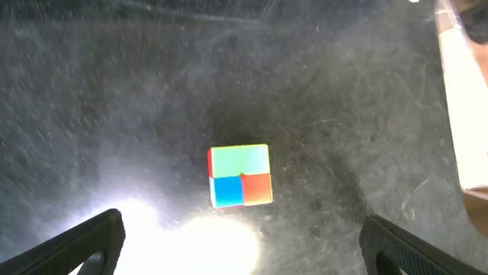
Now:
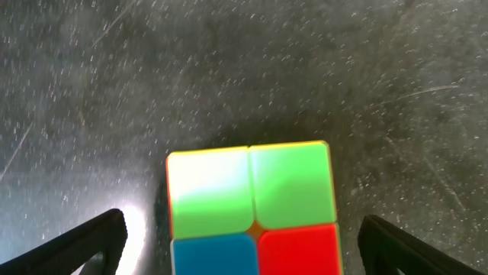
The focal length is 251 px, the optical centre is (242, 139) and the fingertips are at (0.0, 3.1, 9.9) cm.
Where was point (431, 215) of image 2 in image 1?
[320, 180]
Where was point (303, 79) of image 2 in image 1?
[262, 114]
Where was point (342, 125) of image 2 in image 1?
[279, 137]
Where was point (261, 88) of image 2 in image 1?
[242, 119]
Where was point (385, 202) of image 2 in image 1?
[299, 173]
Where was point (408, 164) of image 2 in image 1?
[310, 156]
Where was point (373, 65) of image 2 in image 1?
[295, 108]
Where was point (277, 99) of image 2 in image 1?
[249, 124]
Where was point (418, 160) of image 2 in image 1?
[315, 154]
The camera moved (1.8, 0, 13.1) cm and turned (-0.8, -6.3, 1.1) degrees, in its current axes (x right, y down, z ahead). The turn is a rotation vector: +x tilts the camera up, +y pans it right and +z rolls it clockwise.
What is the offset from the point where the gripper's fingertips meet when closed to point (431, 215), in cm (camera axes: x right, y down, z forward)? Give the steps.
Same point in image 1: (320, 180)
Lens distortion: small
With the camera's turn undone = (320, 180) rotated by (0.8, 6.3, -1.1) degrees = (352, 176)
Parallax in x = 352 - 431 = -79 px
Pixels from centre = 352 - 242 = 110 px
Depth = (focal length · move right - pixels from centre · move ahead) / parallax = (251 · 1.8 - 110 · 13.1) / (-79) = (451.8 - 1441) / (-79) = -989.2 / (-79) = 12.5 cm
Right of the camera ≈ 9.6 cm
Down from the camera ≈ 3.8 cm
From the fingertips = (right, down, depth) - fingertips = (9.6, 3.8, 12.5) - (0.0, 3.1, 9.9) = (9.6, 0.7, 2.6) cm
Between the fingers? no
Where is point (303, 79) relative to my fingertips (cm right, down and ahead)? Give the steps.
Same point in image 1: (262, 114)
Lens distortion: small
With the camera's turn undone = (262, 114) rotated by (0.8, 6.3, -1.1) degrees = (290, 109)
Parallax in y = 109 - 79 = 30 px
Pixels from centre = 109 - 139 = -30 px
Depth = (focal length · move down - pixels from centre · move ahead) / parallax = (251 · 0 - (-30) · 13.1) / 30 = (0 - (-393)) / 30 = 393 / 30 = 13.1 cm
Right of the camera = (x - centre x) · depth / focal length = (303 - 242) · 13.1 / 251 = 3.2 cm
Down from the camera = (y - centre y) · depth / focal length = (79 - 139) · 13.1 / 251 = -3.1 cm
From the fingertips = (right, down, depth) - fingertips = (3.2, -3.1, 13.1) - (0.0, 3.1, 9.9) = (3.2, -6.2, 3.2) cm
Between the fingers? no
